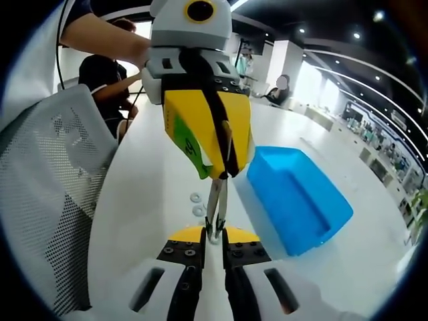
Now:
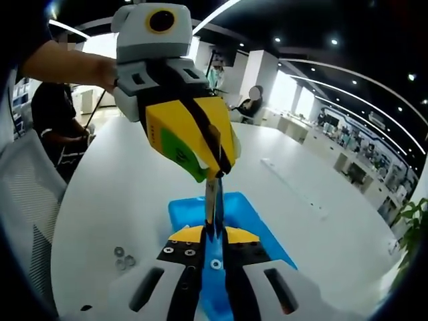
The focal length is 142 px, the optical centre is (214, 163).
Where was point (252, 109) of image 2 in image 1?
[280, 98]
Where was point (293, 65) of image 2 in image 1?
[317, 57]
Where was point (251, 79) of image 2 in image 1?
[277, 69]
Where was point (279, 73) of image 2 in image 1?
[304, 64]
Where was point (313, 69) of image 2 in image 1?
[337, 62]
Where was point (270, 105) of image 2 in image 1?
[296, 96]
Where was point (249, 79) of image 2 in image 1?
[275, 69]
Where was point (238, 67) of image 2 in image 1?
[266, 56]
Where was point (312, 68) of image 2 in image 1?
[336, 60]
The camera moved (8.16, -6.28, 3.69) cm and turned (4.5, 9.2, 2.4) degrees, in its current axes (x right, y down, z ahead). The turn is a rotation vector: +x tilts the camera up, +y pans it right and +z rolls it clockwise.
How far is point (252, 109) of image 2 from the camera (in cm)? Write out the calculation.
In image 1: (280, 98)
Lens distortion: too large to triangulate
Depth by eye ≈ 215.9 cm
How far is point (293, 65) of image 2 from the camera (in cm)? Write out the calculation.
In image 1: (317, 57)
Lens distortion: too large to triangulate
Depth by eye ≈ 329.4 cm
